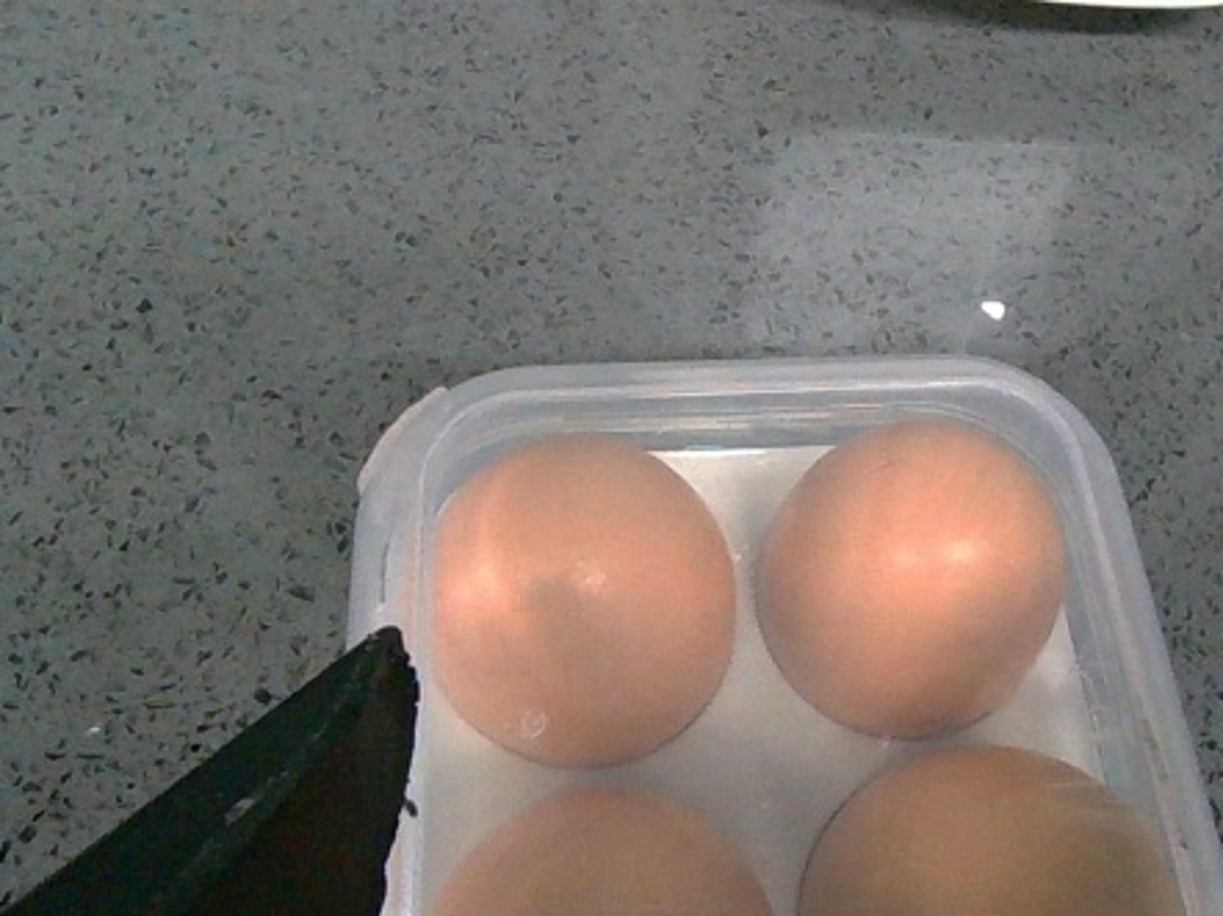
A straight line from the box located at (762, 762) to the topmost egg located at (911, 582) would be 3.5 cm long.
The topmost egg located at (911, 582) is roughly 3.8 cm across.
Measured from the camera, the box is 15.2 cm away.
